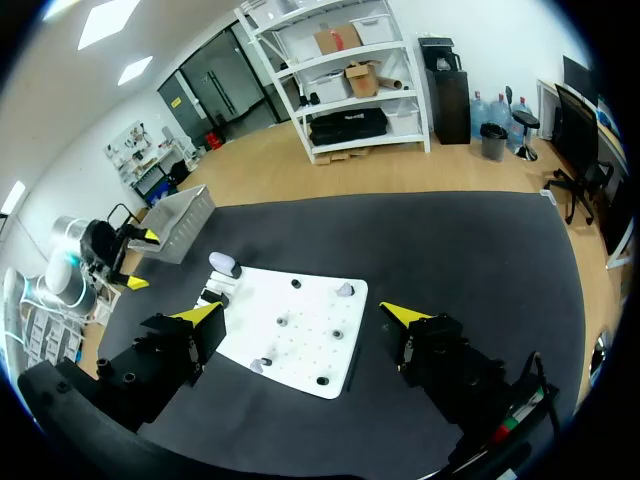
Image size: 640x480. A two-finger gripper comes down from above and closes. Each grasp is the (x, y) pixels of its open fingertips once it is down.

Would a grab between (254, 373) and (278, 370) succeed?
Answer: Yes

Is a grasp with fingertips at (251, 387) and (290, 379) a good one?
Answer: No

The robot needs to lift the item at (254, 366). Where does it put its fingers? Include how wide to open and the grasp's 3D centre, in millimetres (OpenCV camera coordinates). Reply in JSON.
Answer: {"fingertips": [[248, 375], [285, 363]], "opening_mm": 60, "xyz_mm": [-54, 179, 230]}

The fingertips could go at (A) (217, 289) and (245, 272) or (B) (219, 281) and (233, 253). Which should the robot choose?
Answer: B

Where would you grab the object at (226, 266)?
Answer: [[220, 278], [234, 257]]

